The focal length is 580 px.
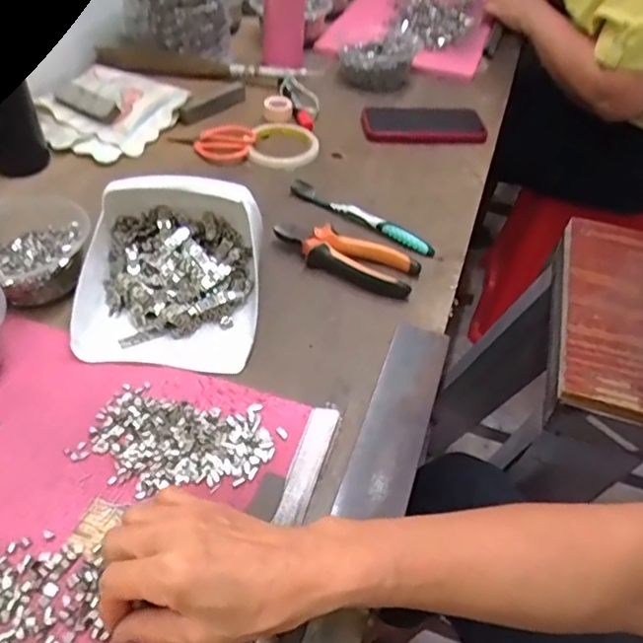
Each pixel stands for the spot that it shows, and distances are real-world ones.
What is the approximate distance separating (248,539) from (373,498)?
0.12 meters

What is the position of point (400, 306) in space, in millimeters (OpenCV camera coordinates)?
(77, -15, 557)

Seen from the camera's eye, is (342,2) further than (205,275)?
Yes

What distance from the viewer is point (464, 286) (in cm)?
162.0

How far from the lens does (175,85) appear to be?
0.81 meters

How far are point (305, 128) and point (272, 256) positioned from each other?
270 mm

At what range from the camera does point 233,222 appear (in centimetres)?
57.6

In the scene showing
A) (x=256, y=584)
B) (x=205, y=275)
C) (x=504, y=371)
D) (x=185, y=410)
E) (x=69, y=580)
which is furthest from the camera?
(x=504, y=371)

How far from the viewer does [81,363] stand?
472 millimetres

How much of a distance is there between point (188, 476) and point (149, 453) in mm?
35

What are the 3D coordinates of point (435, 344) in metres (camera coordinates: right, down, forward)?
(0.101, 0.021, 0.510)

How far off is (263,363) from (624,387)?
34.5 centimetres

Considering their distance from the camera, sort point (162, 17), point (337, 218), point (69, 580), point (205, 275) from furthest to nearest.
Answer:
point (162, 17) → point (337, 218) → point (205, 275) → point (69, 580)

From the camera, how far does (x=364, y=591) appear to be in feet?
1.01

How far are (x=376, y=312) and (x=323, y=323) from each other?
54mm

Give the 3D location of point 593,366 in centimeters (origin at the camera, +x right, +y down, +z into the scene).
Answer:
(26.7, 4.4, 56.7)

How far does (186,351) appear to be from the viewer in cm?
49.9

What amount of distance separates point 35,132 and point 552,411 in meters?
0.65

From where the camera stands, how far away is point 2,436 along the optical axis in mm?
423

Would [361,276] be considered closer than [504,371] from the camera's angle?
Yes

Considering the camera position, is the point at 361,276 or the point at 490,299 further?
the point at 490,299

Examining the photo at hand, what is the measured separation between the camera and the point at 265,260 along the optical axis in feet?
1.91

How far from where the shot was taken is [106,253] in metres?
0.54
